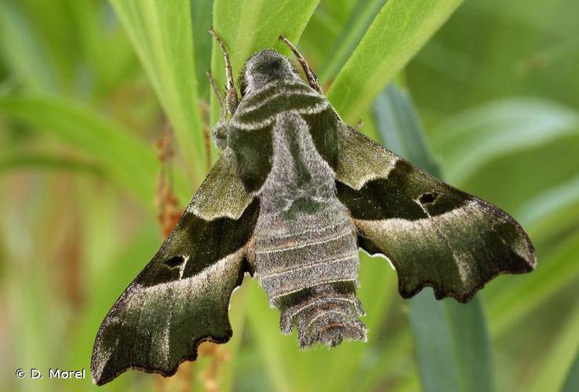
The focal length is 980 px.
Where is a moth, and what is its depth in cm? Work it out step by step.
Pixel: (298, 228)
Edges: (100, 325), (505, 212)
Apparent size = √((505 − 100)² + (325 − 212)²) = 420 px
Actual size ≈ 3.8 cm
Distance = focal length × actual size / apparent size = 980 × 3.8 / 420 = 8.9 cm
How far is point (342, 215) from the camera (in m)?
0.089
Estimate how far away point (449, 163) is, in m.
0.124
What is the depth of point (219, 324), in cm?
8.6
